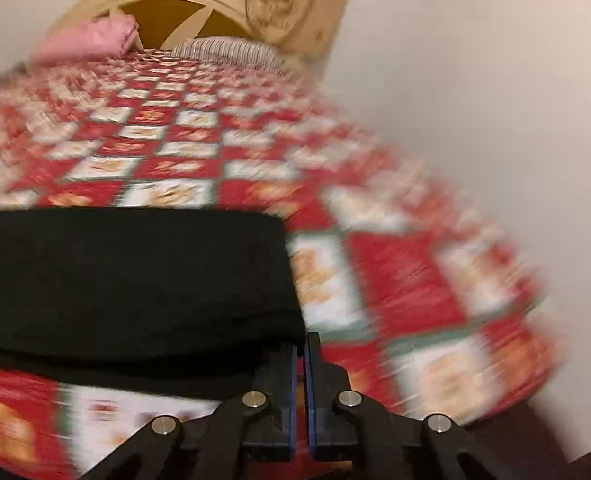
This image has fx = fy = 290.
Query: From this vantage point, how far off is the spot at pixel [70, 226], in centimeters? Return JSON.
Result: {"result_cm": 17.3}
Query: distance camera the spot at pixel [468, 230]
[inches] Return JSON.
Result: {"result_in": 13.5}
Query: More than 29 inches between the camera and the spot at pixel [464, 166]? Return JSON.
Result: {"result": true}
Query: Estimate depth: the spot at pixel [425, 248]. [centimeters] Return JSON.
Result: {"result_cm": 26.2}
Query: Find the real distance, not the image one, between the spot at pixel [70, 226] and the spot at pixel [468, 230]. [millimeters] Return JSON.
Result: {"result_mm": 436}
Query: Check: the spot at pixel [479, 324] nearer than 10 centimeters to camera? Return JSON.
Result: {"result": false}
